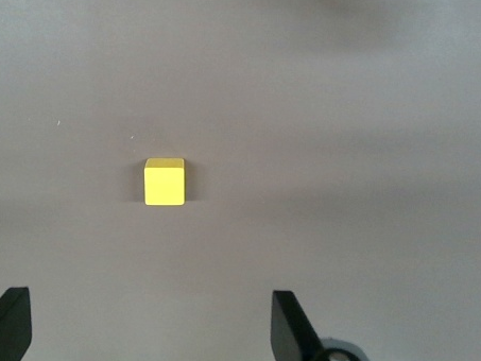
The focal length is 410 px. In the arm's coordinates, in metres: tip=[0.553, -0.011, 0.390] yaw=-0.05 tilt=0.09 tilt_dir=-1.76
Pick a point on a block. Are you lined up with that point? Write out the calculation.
Block: at (166, 182)
Where the gripper would land: (174, 134)
Gap right in the image ≈ -0.011 m
Gap up in the image ≈ -0.050 m
Image right, in the arm's axes = (cos(yaw), sin(yaw)) = (cos(-0.05), sin(-0.05)) = (0.999, -0.050)
Image up, in the arm's axes = (-sin(yaw), cos(yaw)) = (0.050, 0.999)
Move = gap right · image right + gap up · image up = -0.011 · (0.999, -0.050) + (-0.050) · (0.050, 0.999) = (-0.013, -0.049) m
Goal = tip + move = (0.553, -0.011) + (-0.013, -0.049) = (0.540, -0.060) m
Distance to move = √((-0.013)² + (-0.049)²) = 0.051 m
Lined up (within 0.02 m)? 0.051 ≥ 0.02, so no
